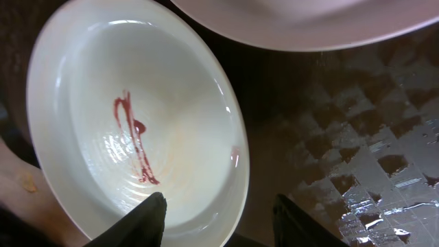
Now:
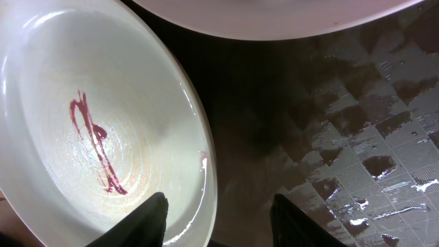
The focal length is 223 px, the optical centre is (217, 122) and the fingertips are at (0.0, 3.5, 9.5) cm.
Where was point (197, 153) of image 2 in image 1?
[229, 147]
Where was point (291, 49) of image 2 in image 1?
[318, 59]
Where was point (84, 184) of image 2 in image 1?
[118, 174]
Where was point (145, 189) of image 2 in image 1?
[176, 180]
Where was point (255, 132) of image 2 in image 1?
[280, 130]
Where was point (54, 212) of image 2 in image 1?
[87, 199]
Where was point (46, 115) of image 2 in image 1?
[92, 111]
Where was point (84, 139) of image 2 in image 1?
[124, 133]
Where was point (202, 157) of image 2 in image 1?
[233, 151]
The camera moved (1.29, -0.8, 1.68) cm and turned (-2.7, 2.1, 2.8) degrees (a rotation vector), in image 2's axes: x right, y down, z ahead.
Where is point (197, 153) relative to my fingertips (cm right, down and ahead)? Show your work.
Same point in image 1: (229, 147)
Lens distortion: small
Corrected for the turn = (229, 147) rotated by (2.7, -2.1, -2.8) degrees = (222, 136)
Parallax in x = 222 - 197 = 25 px
Pixels from centre = 222 - 217 = 5 px
Depth = (focal length * move right - pixels from centre * move ahead) / parallax = (223 * 1.29 - 5 * 1.68) / 25 = (287.67 - 8.4) / 25 = 279.27 / 25 = 11.2 cm
Right of the camera = (x - centre x) * depth / focal length = (197 - 217) * 11.2 / 223 = -1.0 cm
Down from the camera = (y - centre y) * depth / focal length = (153 - 122) * 11.2 / 223 = 1.6 cm
From the fingertips = (right, down, depth) - fingertips = (-1.0, 1.6, 11.2) - (0.0, 3.5, 9.5) = (-1.0, -1.9, 1.7) cm
Between the fingers? no
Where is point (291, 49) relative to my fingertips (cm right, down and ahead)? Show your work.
Same point in image 1: (318, 59)
Lens distortion: small
Corrected for the turn = (318, 59) rotated by (2.7, -2.1, -2.8) degrees = (306, 44)
Parallax in x = 306 - 291 = 15 px
Pixels from centre = 306 - 217 = 89 px
Depth = (focal length * move right - pixels from centre * move ahead) / parallax = (223 * 1.29 - 89 * 1.68) / 15 = (287.67 - 149.52) / 15 = 138.15 / 15 = 9.2 cm
Right of the camera = (x - centre x) * depth / focal length = (291 - 217) * 9.2 / 223 = 3.1 cm
Down from the camera = (y - centre y) * depth / focal length = (49 - 122) * 9.2 / 223 = -3.0 cm
From the fingertips = (right, down, depth) - fingertips = (3.1, -3.0, 9.2) - (0.0, 3.5, 9.5) = (3.1, -6.5, -0.3) cm
Between the fingers? no
